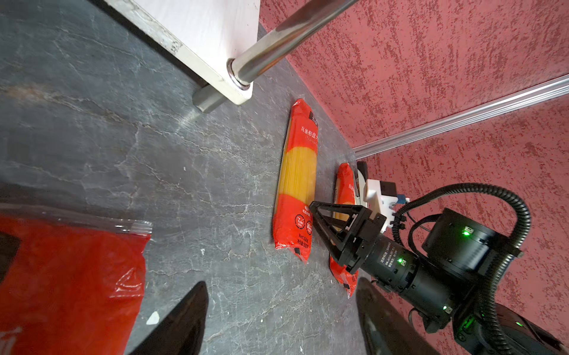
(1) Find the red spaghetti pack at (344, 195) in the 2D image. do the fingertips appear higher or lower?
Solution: Lower
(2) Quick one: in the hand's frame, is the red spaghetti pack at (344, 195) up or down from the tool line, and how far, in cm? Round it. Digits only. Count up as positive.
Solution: -17
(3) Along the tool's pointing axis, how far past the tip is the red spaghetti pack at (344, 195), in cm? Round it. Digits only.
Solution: 36
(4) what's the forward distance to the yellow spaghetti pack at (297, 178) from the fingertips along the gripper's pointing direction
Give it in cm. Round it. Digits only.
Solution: 23
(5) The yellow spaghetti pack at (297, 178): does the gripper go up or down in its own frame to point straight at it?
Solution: down
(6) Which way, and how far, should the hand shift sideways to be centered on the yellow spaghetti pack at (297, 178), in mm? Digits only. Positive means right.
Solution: 29
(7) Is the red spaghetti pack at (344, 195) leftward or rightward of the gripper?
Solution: right
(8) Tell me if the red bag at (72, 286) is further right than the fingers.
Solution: No
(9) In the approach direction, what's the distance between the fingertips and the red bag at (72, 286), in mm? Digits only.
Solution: 7
